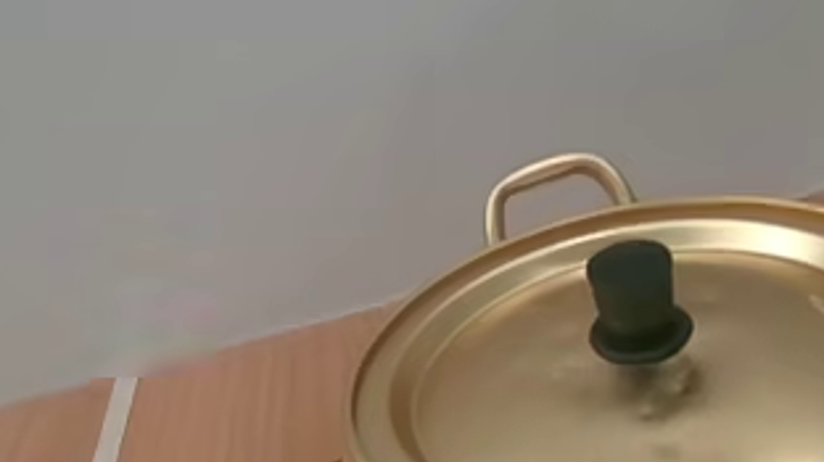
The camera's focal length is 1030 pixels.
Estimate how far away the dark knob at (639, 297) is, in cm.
27.0
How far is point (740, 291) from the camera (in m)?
0.29
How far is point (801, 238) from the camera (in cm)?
31.2
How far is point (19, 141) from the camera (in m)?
0.45
